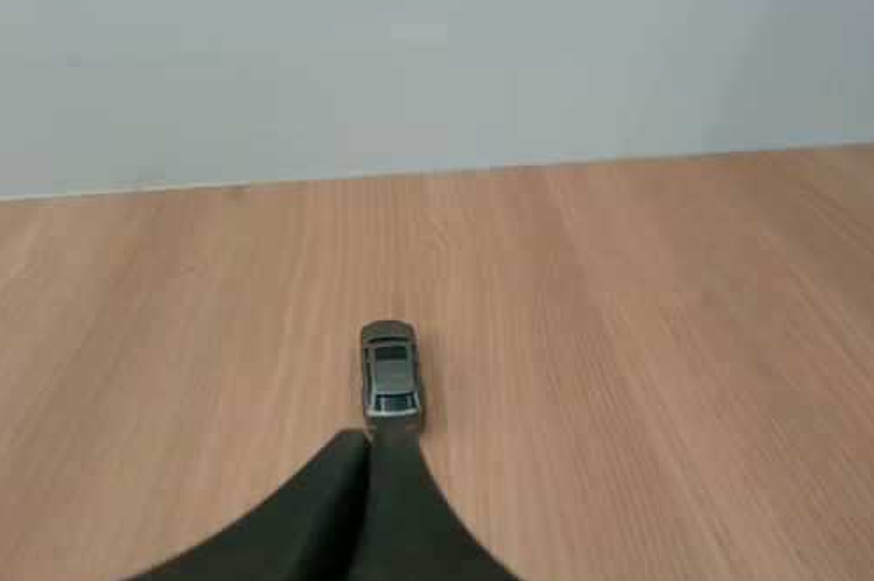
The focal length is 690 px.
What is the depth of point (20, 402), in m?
0.308
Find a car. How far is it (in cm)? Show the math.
Pixel: (390, 379)
Endpoints: (364, 378), (420, 376)
Span in the image = sqrt((420 - 364)^2 + (378 - 376)^2) = 56 px
Actual span ≈ 2.3 cm
Depth = focal length * actual span / span in the image = 690 * 2.3 / 56 = 28.3 cm
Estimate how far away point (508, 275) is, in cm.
37.4
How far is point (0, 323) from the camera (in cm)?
35.5
